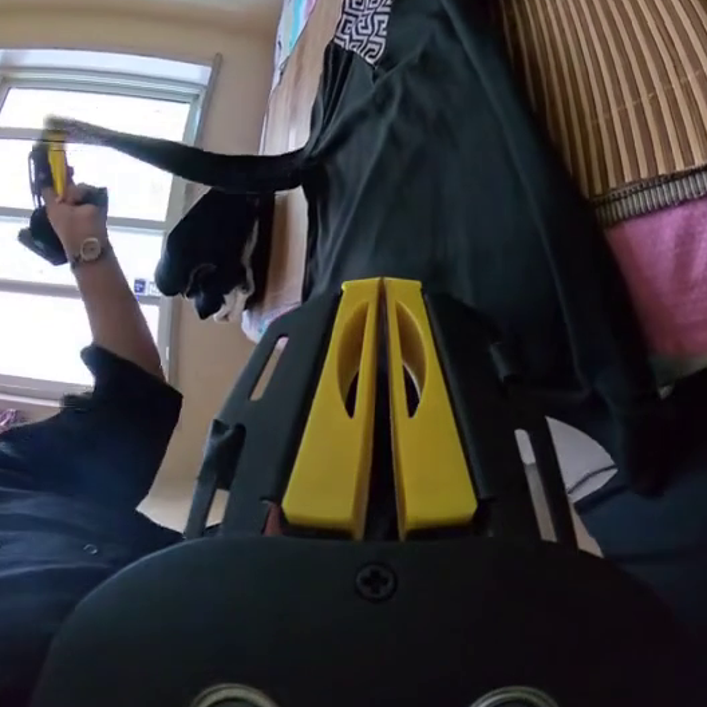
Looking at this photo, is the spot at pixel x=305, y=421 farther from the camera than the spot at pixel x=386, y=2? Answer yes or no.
No
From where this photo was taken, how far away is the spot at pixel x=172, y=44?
Around 137.7 cm
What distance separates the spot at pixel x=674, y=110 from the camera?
Around 9.5 cm
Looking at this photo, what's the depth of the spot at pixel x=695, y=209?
Around 9.8 cm
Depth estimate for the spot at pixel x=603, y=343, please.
Around 14.6 cm
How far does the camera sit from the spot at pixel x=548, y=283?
Around 17.6 cm
